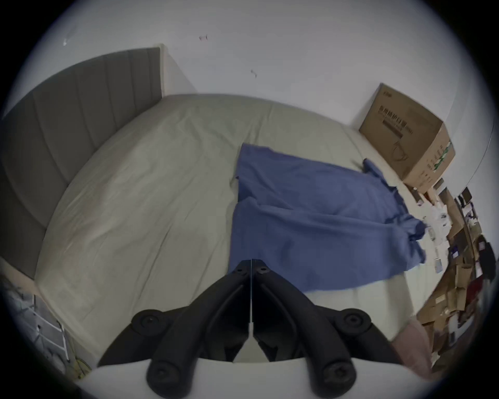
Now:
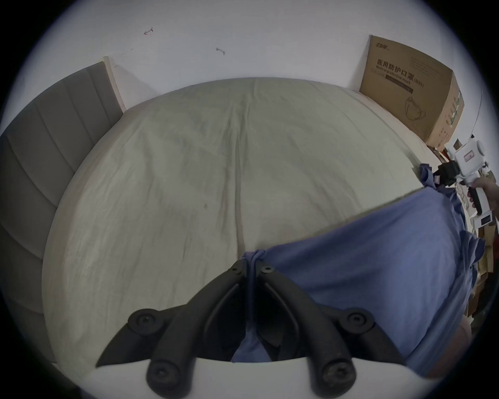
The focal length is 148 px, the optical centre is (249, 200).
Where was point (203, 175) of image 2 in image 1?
[232, 157]
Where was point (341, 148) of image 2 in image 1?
[312, 164]
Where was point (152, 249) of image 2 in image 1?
[199, 181]
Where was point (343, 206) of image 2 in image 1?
[300, 188]
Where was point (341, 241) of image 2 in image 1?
[294, 200]
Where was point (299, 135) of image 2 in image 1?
[288, 151]
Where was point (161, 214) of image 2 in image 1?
[207, 168]
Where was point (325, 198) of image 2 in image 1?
[291, 182]
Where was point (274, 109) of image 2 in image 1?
[279, 132]
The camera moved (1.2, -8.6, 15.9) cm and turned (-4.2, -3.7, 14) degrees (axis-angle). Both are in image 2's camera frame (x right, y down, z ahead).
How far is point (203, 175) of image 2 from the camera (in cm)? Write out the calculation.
In image 1: (232, 157)
Lens distortion: small
Corrected for the turn = (232, 157) rotated by (4.2, 3.7, -14) degrees = (230, 150)
Parallax in x = 230 − 203 = 27 px
Pixels from centre = 230 − 249 = -19 px
Depth = (focal length × move right − pixels from centre × move ahead) ÷ parallax = (148 × 1.2 − (-19) × 15.9) ÷ 27 = (177.6 − (-302.1)) ÷ 27 = 479.7 ÷ 27 = 17.8 cm
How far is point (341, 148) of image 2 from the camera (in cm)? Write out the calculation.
In image 1: (312, 164)
Lens distortion: too large to triangulate
Depth ≈ 21.4 cm
